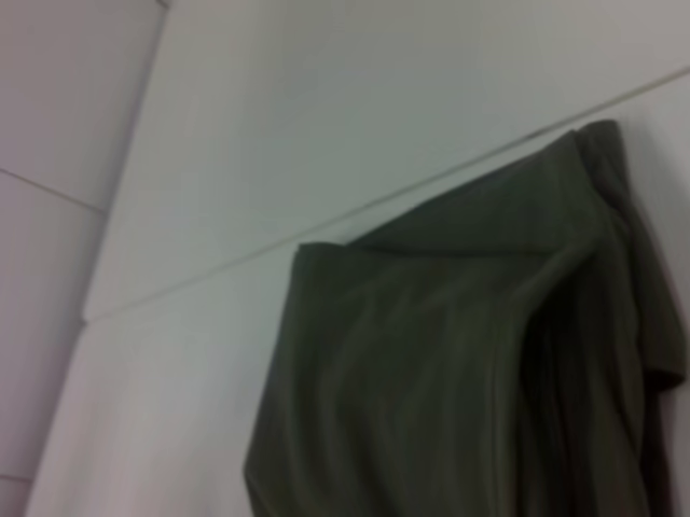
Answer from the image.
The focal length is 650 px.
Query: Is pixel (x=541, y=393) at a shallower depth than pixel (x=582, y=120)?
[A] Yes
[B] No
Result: A
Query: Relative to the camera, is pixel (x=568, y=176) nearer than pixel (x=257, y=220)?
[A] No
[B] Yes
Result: B
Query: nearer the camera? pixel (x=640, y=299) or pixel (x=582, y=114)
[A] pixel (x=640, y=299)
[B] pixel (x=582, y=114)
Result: A
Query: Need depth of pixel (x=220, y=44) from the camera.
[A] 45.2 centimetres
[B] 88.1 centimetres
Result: B
